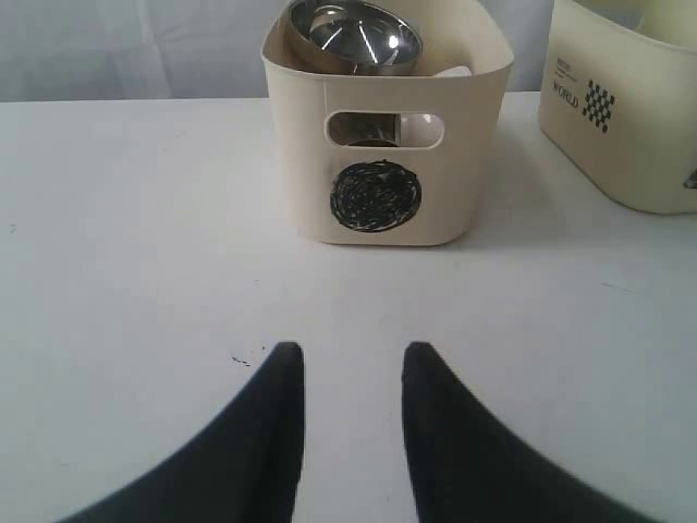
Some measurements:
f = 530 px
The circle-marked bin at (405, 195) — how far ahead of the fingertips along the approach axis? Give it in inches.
~10.8 inches.
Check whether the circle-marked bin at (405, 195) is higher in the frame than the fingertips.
Yes.
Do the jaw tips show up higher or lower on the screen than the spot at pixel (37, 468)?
Higher.
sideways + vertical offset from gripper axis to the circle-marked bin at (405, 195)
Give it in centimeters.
Right 4.1 centimeters and down 3.7 centimeters.
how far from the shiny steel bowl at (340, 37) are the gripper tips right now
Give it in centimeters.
~42.0 centimeters.
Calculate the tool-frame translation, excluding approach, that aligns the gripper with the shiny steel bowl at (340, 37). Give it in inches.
Left 0.3 inches and up 2.8 inches.
